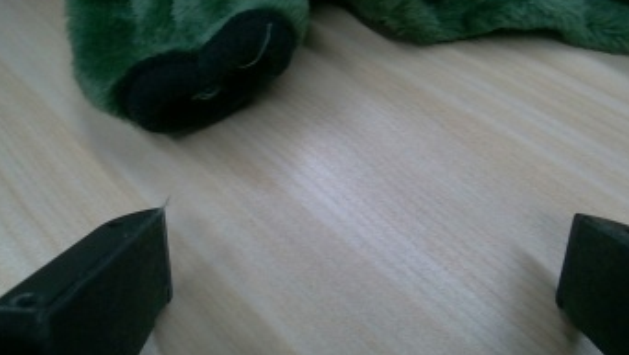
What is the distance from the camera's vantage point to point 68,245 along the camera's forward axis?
0.10 m

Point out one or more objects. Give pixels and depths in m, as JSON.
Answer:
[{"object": "cloth", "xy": [192, 28], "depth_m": 0.122}]

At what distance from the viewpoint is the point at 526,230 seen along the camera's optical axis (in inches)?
4.05

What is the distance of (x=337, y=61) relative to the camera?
0.434 ft

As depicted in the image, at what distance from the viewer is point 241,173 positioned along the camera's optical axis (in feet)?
0.37

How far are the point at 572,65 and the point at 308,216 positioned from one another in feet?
0.33

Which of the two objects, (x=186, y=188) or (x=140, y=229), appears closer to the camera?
(x=140, y=229)

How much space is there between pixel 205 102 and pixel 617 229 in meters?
0.10

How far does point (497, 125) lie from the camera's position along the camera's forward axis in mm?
119

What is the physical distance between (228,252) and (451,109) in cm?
7.8

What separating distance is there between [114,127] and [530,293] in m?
0.12

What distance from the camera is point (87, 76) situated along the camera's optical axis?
11.5 centimetres

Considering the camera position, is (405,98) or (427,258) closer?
(427,258)

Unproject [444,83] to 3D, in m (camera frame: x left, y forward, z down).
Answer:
(-0.041, 0.127, -0.030)

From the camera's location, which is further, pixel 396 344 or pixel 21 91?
pixel 21 91

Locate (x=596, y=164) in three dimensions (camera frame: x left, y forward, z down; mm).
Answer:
(-81, 112, -4)

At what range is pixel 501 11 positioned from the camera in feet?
0.44

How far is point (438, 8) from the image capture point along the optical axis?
0.14m
